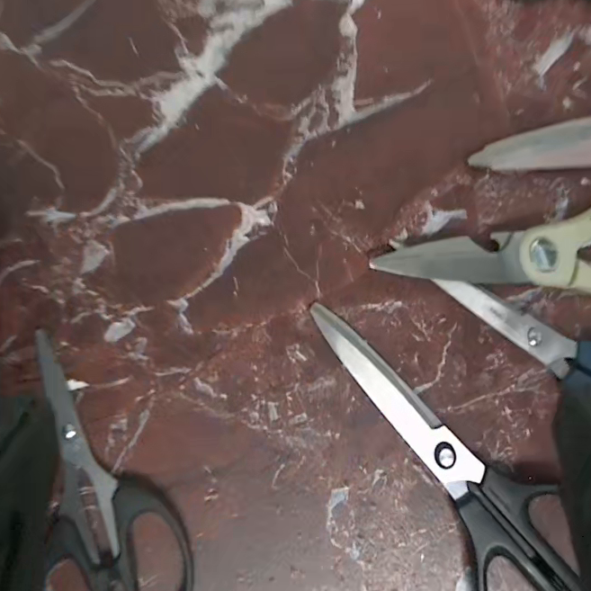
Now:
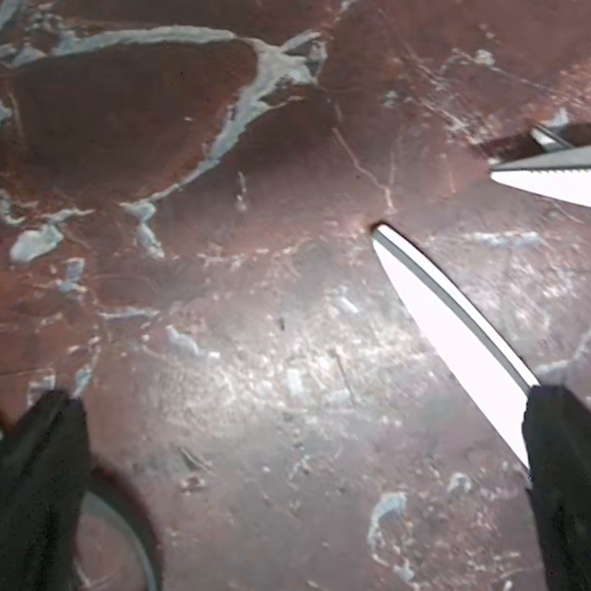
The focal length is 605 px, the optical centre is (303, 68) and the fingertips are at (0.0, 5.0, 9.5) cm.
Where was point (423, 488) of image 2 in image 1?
[358, 483]
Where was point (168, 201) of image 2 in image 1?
[195, 298]
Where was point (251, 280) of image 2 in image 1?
[243, 344]
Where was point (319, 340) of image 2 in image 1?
[285, 381]
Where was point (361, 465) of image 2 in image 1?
[317, 469]
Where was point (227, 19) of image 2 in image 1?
[225, 193]
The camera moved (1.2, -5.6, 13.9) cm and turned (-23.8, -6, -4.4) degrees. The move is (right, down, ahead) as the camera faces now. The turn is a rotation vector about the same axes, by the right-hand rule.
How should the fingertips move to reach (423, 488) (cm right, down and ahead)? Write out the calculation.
In image 1: (358, 483)
Lens distortion: small
Without the rotation = (358, 483) rotated by (23.8, 6, 4.4) degrees = (391, 189)
Disparity in y = 189 − 488 = -299 px
Pixels from centre = 189 − 68 = 121 px
Depth = (focal length × move down − pixels from centre × move ahead) / disparity = (605 × (-5.6) − 121 × 13.9) / (-299) = (-3388 − 1681.9) / (-299) = -5069.9 / (-299) = 17.0 cm
Right of the camera ≈ 3.4 cm
Down from the camera ≈ 11.1 cm
Offset = (right, down, depth) − fingertips = (3.4, 11.1, 17.0) − (0.0, 5.0, 9.5) = (3.4, 6.1, 7.5) cm
Between the fingers? no
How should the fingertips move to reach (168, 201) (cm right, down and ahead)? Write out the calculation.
In image 1: (195, 298)
Lens distortion: small, but non-square pixels can throw off triangulation
Depth ≈ 15.2 cm
Right of the camera ≈ -3.4 cm
Down from the camera ≈ 3.1 cm
Offset = (right, down, depth) − fingertips = (-3.4, 3.1, 15.2) − (0.0, 5.0, 9.5) = (-3.4, -1.9, 5.7) cm
Between the fingers? no
